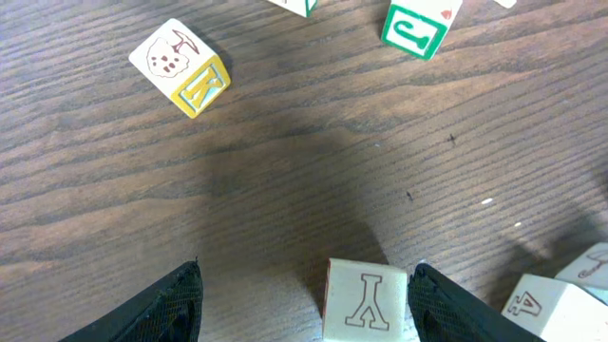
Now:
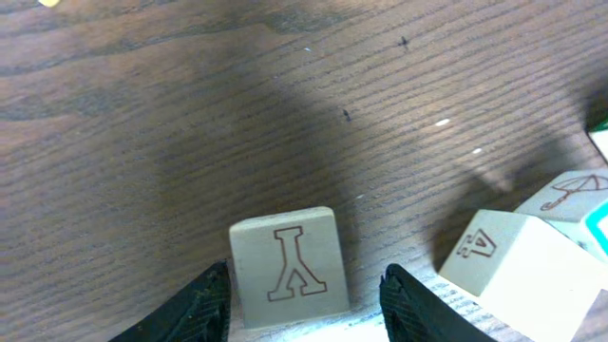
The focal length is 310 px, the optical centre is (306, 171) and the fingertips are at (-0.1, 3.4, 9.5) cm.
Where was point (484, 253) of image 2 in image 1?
[531, 312]
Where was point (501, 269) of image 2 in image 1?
[547, 326]
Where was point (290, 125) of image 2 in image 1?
[366, 204]
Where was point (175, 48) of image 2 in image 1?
[278, 146]
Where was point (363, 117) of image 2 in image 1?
[422, 197]
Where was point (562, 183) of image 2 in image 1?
[596, 254]
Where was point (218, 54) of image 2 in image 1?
[310, 150]
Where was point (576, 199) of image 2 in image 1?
[607, 270]
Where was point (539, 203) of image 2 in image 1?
[576, 271]
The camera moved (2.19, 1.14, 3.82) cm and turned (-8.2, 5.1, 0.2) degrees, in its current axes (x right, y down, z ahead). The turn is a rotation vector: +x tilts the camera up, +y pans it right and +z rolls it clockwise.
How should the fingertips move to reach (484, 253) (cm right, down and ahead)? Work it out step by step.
Same point in image 1: (531, 312)
Lens distortion: small
With the camera's turn undone = (531, 312) rotated by (8.2, -5.1, -0.2) degrees = (482, 255)
Disparity in x = 482 − 484 = -2 px, too small to triangulate
Estimated depth ≈ 10.0 cm
Right of the camera = (x − centre x) × depth ÷ focal length = (484 − 306) × 10.0 ÷ 310 = 5.7 cm
Down from the camera = (y − centre y) × depth ÷ focal length = (253 − 171) × 10.0 ÷ 310 = 2.6 cm
From the fingertips = (right, down, depth) − fingertips = (5.7, 2.6, 10.0) − (-0.1, 3.4, 9.5) = (5.8, -0.8, 0.5) cm
If I closed now, would that point be between the fingertips? no
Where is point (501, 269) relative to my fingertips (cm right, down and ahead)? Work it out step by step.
Same point in image 1: (547, 326)
Lens distortion: small
With the camera's turn undone = (547, 326) rotated by (8.2, -5.1, -0.2) degrees = (494, 266)
Disparity in x = 494 − 501 = -7 px, too small to triangulate
Estimated depth ≈ 9.0 cm
Right of the camera = (x − centre x) × depth ÷ focal length = (501 − 306) × 9.0 ÷ 310 = 5.7 cm
Down from the camera = (y − centre y) × depth ÷ focal length = (269 − 171) × 9.0 ÷ 310 = 2.8 cm
From the fingertips = (right, down, depth) − fingertips = (5.7, 2.8, 9.0) − (-0.1, 3.4, 9.5) = (5.8, -0.6, -0.5) cm
If I closed now, would that point be between the fingertips? no
